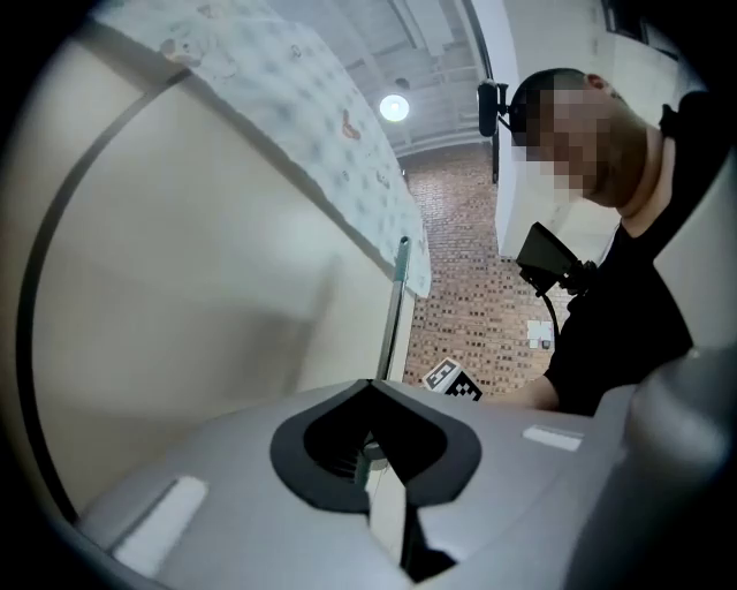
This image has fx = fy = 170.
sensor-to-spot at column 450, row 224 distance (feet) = 8
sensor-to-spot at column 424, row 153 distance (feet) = 10
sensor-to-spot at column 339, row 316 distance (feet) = 1
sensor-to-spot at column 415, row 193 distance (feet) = 10
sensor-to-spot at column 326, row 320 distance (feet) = 1
